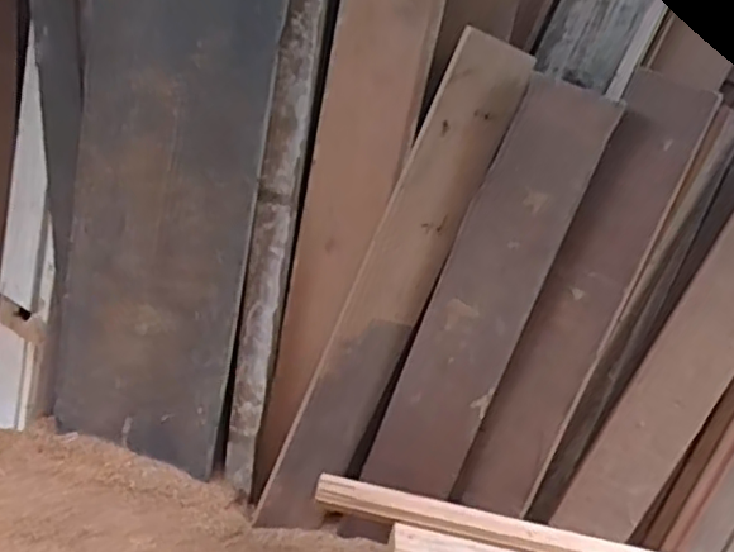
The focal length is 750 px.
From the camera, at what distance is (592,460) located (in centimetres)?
107.3

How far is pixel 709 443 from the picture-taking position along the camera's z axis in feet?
3.495

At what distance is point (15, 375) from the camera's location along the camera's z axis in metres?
1.258

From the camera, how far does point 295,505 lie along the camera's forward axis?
1167 mm

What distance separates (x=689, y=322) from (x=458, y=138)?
39.1 cm

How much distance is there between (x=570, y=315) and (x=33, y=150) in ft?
2.800

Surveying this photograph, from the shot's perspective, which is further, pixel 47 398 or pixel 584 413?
pixel 47 398

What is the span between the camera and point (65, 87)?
3.597ft

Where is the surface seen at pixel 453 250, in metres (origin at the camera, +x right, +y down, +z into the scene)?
(0.120, -0.036, 1.040)

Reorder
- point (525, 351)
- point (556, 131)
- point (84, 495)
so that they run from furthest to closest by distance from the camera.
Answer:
1. point (84, 495)
2. point (525, 351)
3. point (556, 131)

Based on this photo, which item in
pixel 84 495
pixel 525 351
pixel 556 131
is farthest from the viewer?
pixel 84 495

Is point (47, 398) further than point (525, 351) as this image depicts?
Yes

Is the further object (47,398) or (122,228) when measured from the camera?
(47,398)

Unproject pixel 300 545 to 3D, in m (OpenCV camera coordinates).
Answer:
(-0.104, 0.420, 1.169)

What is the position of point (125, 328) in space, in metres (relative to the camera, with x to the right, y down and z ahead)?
(-0.370, 0.081, 1.151)

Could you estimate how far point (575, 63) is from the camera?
3.407 feet

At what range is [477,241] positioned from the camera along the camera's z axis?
3.342 feet

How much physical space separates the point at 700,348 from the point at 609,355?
0.397 feet

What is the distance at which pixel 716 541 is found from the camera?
3.550 feet

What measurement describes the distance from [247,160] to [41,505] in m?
0.634

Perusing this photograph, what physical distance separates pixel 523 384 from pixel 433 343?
0.140 meters

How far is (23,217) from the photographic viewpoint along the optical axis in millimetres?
1228

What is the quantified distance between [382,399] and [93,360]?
464mm
